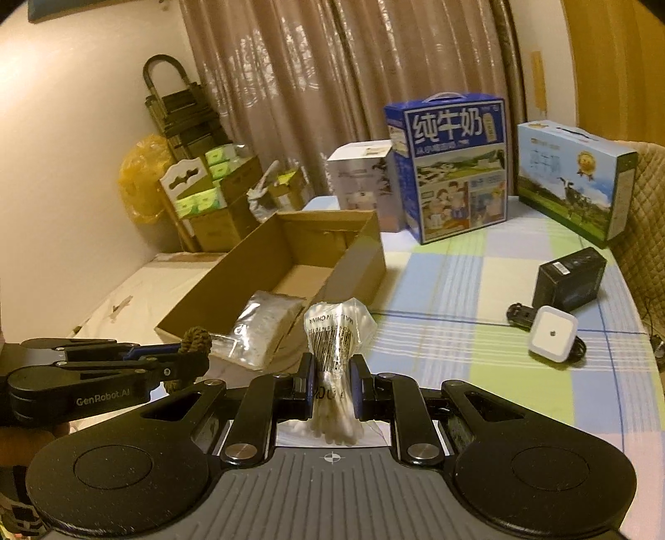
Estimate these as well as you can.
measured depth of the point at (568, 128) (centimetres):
48
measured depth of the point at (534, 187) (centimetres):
60
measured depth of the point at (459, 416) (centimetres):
7
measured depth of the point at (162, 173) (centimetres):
138
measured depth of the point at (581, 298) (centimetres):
37
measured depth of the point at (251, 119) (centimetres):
174
